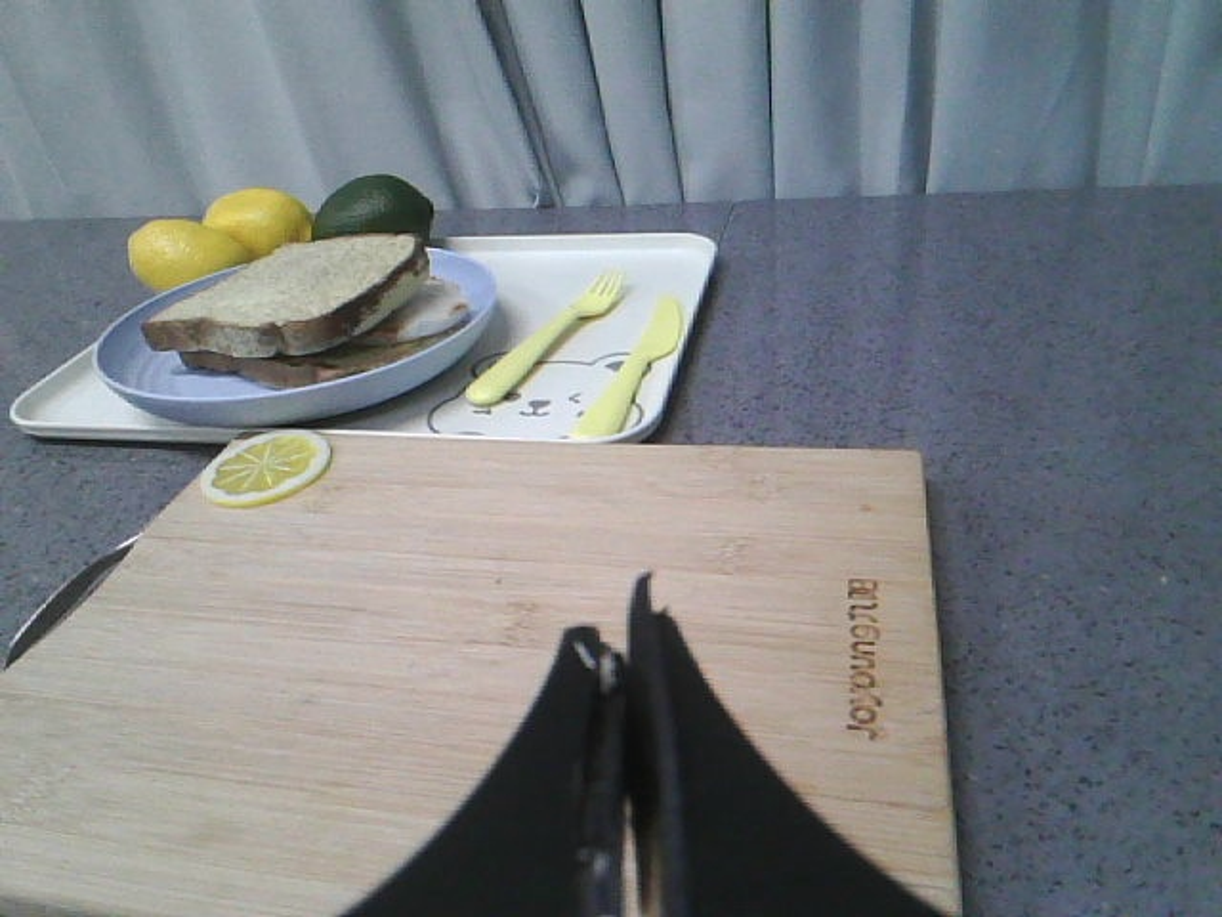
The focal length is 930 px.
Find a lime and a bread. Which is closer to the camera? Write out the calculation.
Lime: pixel (375, 201), depth ~ 63.7 cm
Bread: pixel (308, 297), depth ~ 49.7 cm
Compare the depths: 49.7 < 63.7
Closer: bread
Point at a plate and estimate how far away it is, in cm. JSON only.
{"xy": [146, 377], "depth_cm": 52.6}
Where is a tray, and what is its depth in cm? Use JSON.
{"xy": [541, 272], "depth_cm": 64.7}
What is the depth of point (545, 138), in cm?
74.4
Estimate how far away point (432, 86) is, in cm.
75.3
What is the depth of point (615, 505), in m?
0.390
